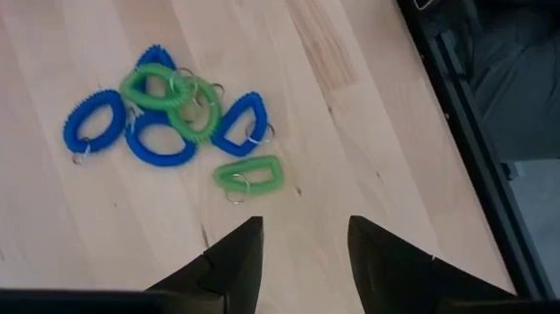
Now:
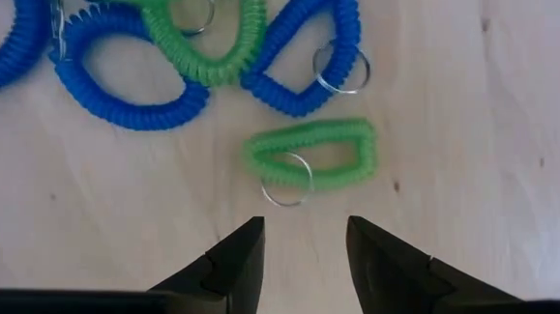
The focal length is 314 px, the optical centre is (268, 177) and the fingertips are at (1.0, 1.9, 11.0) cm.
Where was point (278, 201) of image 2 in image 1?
[232, 200]
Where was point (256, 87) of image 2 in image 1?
[219, 143]
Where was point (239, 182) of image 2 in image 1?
[212, 192]
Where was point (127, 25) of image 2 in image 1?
[160, 119]
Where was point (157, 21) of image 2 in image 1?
[173, 116]
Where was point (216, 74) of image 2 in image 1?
[199, 137]
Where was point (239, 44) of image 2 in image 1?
[209, 124]
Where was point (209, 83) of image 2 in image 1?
[196, 141]
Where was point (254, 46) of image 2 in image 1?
[216, 125]
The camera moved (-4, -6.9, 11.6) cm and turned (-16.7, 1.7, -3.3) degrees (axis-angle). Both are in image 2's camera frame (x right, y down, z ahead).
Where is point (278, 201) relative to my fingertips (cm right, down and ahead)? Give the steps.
Match in image 1: (232, 200)
Lens distortion: small
With the camera's turn undone = (232, 200) rotated by (16.7, -1.7, 3.3) degrees = (223, 105)
Disparity in y = 105 − 201 = -96 px
Pixels from centre = 105 − 177 = -72 px
Depth = (focal length × move down − pixels from centre × move ahead) ÷ disparity = (314 × (-6.9) − (-72) × 11.6) ÷ (-96) = (-2166.6 − (-835.2)) ÷ (-96) = -1331.4 ÷ (-96) = 13.9 cm
Right of the camera = (x − centre x) × depth ÷ focal length = (278 − 268) × 13.9 ÷ 314 = 0.4 cm
Down from the camera = (y − centre y) × depth ÷ focal length = (201 − 177) × 13.9 ÷ 314 = 1.1 cm
From the fingertips = (right, down, depth) − fingertips = (0.4, 1.1, 13.9) − (1.0, 1.9, 11.0) = (-0.6, -0.8, 2.9) cm
Between the fingers? no
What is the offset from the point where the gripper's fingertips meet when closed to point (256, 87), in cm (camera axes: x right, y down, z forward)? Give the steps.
Match in image 1: (219, 143)
Lens distortion: small
With the camera's turn undone = (219, 143) rotated by (16.7, -1.7, 3.3) degrees = (210, 41)
Disparity in x = 210 − 256 = -46 px
Pixels from centre = 210 − 268 = -58 px
Depth = (focal length × move right − pixels from centre × move ahead) ÷ disparity = (314 × (-4) − (-58) × 11.6) ÷ (-46) = (-1256 − (-672.8)) ÷ (-46) = -583.2 ÷ (-46) = 12.7 cm
Right of the camera = (x − centre x) × depth ÷ focal length = (256 − 268) × 12.7 ÷ 314 = -0.5 cm
Down from the camera = (y − centre y) × depth ÷ focal length = (87 − 177) × 12.7 ÷ 314 = -3.6 cm
From the fingertips = (right, down, depth) − fingertips = (-0.5, -3.6, 12.7) − (1.0, 1.9, 11.0) = (-1.5, -5.5, 1.7) cm
Between the fingers? no
